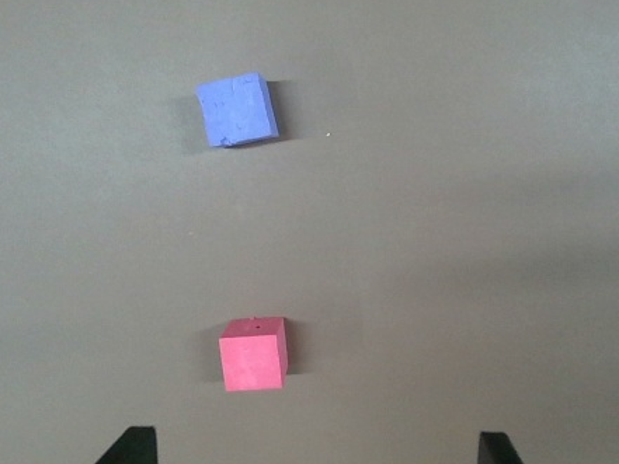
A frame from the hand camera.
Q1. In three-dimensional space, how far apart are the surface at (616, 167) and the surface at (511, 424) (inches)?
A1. Just about 12.4 inches.

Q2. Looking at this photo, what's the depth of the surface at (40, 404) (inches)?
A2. About 25.5 inches.

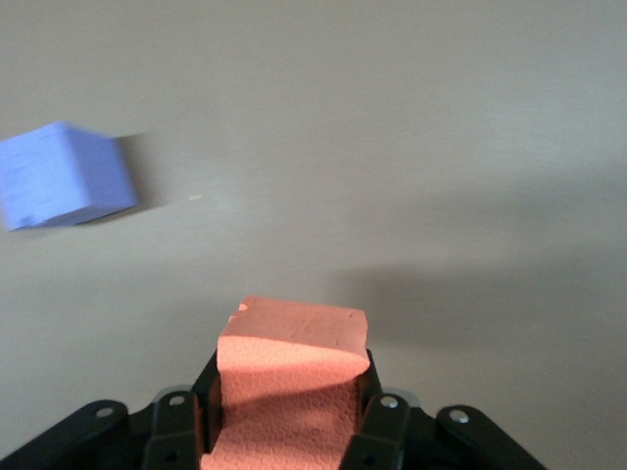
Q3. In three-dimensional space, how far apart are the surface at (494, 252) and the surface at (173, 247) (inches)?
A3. Just about 9.9 inches.

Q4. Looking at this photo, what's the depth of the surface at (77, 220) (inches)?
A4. About 11.7 inches.

